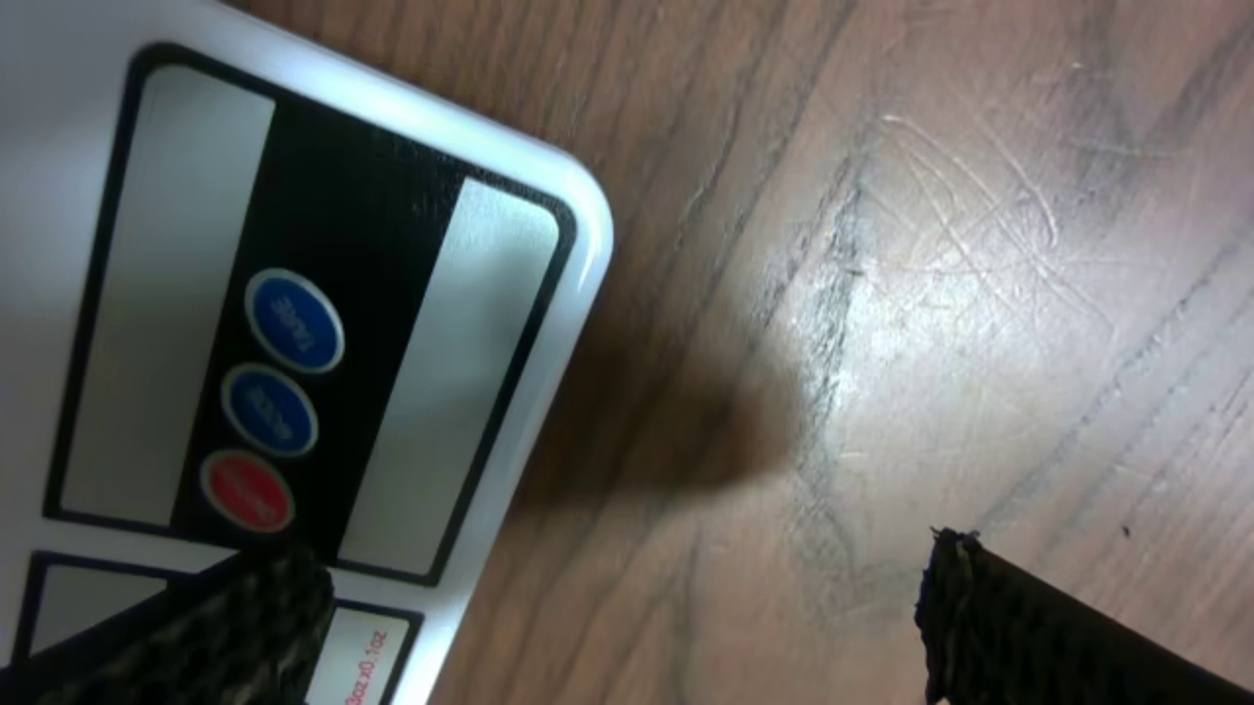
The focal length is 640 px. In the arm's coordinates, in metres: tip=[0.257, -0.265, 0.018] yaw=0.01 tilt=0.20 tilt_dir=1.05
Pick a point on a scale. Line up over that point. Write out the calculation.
Scale: at (306, 253)
Spot straight below the gripper: (611, 490)
Offset right in the picture ≈ -0.042 m
Offset up in the picture ≈ 0.048 m
Picture right, in the arm's axes = (cos(yaw), sin(yaw)) = (cos(0.01), sin(0.01)) = (1.000, 0.010)
Picture up, in the arm's axes = (-sin(yaw), cos(yaw)) = (-0.010, 1.000)
Move = offset right × picture right + offset up × picture up = -0.042 × (1.000, 0.010) + 0.048 × (-0.010, 1.000) = (-0.042, 0.048) m
New position = tip + move = (0.257, -0.265) + (-0.042, 0.048) = (0.215, -0.217) m
Distance to move = √((-0.042)² + 0.048²) = 0.064 m
Lined up before moving (within 0.02 m)? 0.064 ≥ 0.02, so no
